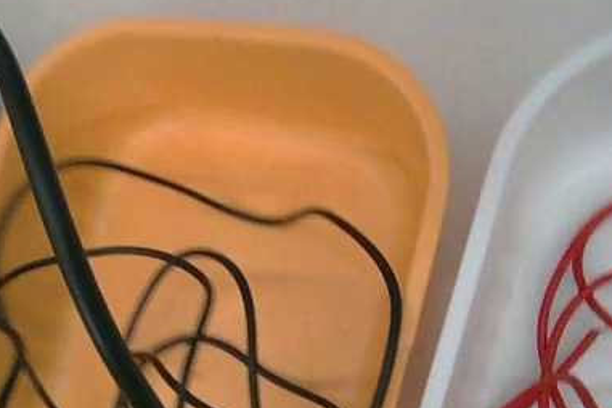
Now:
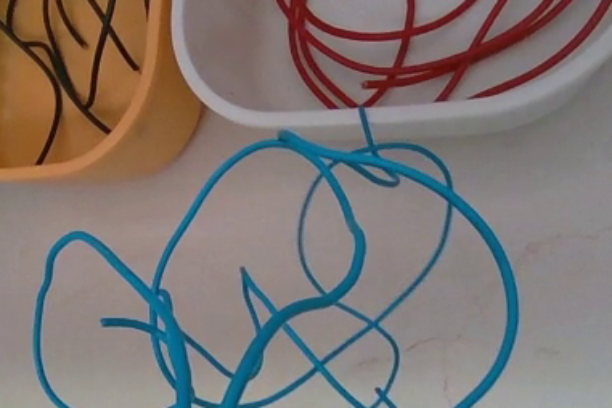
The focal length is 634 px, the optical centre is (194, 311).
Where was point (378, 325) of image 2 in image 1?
out of view
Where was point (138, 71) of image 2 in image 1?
out of view
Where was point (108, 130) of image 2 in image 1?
out of view
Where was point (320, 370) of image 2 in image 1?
out of view
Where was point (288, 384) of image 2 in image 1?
out of view
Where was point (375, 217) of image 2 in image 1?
out of view
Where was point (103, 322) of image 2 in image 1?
out of view
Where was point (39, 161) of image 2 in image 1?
out of view
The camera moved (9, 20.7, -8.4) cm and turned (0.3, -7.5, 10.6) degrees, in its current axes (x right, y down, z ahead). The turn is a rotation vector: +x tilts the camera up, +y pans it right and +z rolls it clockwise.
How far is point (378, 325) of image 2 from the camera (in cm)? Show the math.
In image 1: out of view, so can't triangulate
Depth ≈ 27.0 cm
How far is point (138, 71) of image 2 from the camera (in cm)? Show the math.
In image 1: out of view, so can't triangulate
Depth ≈ 32.9 cm
